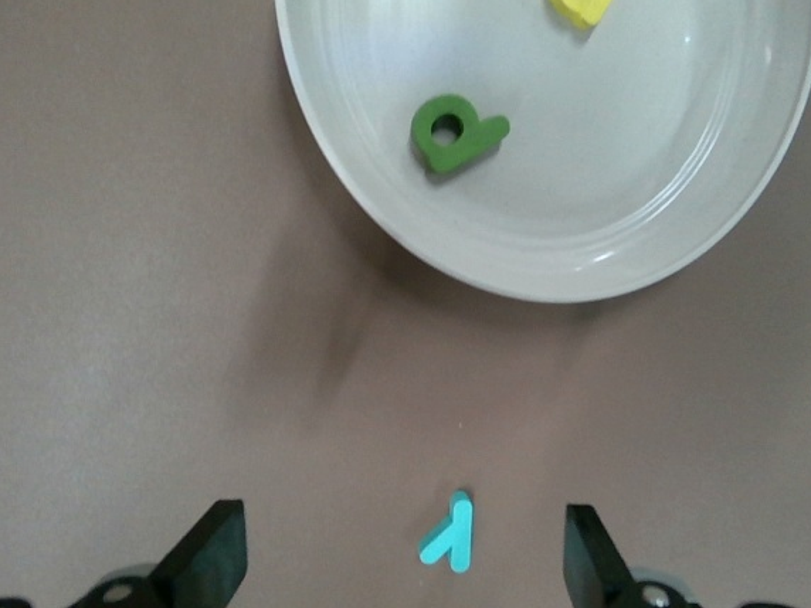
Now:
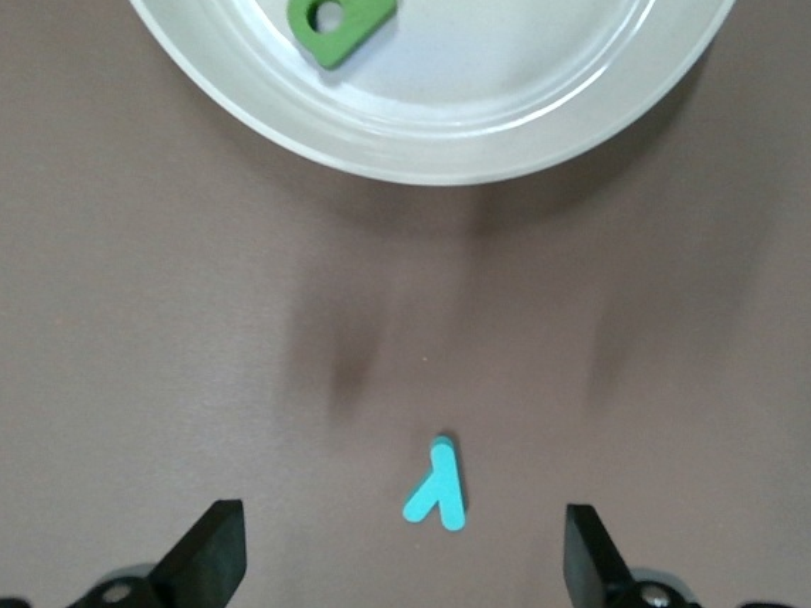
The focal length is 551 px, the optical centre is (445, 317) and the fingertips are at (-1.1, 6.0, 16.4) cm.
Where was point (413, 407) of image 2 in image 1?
[442, 463]
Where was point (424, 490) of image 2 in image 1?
[442, 537]
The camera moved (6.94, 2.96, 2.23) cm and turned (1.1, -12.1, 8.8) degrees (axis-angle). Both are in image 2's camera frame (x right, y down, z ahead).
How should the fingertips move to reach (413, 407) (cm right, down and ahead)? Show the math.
In image 1: (442, 463)
Lens distortion: small
Without the rotation = (442, 463) rotated by (-1.1, 12.1, -8.8) degrees = (584, 468)
Disparity in x = 584 − 413 = 171 px
Pixels from centre = 584 − 445 = 139 px
Depth = (focal length × move right − pixels from centre × move ahead) / disparity = (551 × 6.94 − 139 × 2.23) / 171 = (3823.94 − 309.97) / 171 = 3513.97 / 171 = 20.5 cm
Right of the camera = (x − centre x) × depth / focal length = (413 − 445) × 20.5 / 551 = -1.2 cm
Down from the camera = (y − centre y) × depth / focal length = (407 − 317) × 20.5 / 551 = 3.3 cm
Offset = (right, down, depth) − fingertips = (-1.2, 3.3, 20.5) − (-1.1, 6.0, 16.4) = (-0.1, -2.7, 4.1) cm
Would closing now pinch that exact spot? no
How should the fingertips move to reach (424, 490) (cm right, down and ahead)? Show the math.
In image 1: (442, 537)
Lens distortion: small
Without the rotation = (442, 537) rotated by (-1.1, 12.1, -8.8) degrees = (596, 544)
Disparity in x = 596 − 424 = 172 px
Pixels from centre = 596 − 445 = 151 px
Depth = (focal length × move right − pixels from centre × move ahead) / disparity = (551 × 6.94 − 151 × 2.23) / 172 = (3823.94 − 336.73) / 172 = 3487.21 / 172 = 20.3 cm
Right of the camera = (x − centre x) × depth / focal length = (424 − 445) × 20.3 / 551 = -0.8 cm
Down from the camera = (y − centre y) × depth / focal length = (490 − 317) × 20.3 / 551 = 6.4 cm
Offset = (right, down, depth) − fingertips = (-0.8, 6.4, 20.3) − (-1.1, 6.0, 16.4) = (0.3, 0.4, 3.9) cm
Would closing now pinch that exact spot? no
